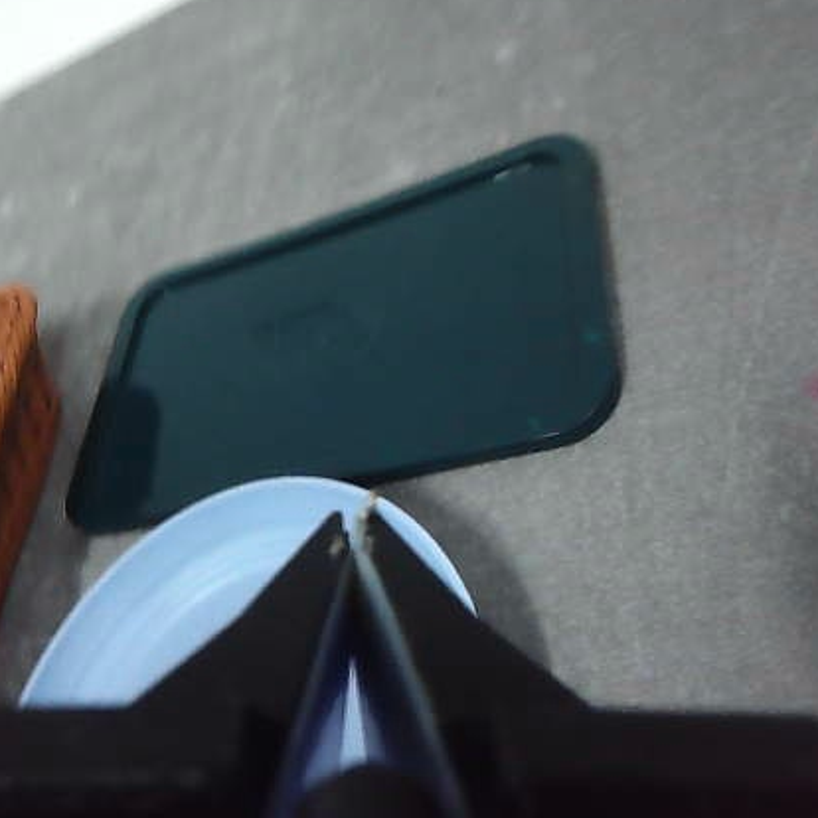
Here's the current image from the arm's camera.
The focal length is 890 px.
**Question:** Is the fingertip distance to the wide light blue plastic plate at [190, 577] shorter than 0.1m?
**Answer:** No.

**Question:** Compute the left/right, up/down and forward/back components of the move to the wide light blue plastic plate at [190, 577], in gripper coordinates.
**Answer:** 0.065m to the left / 0.134m down / 0.192m forward.

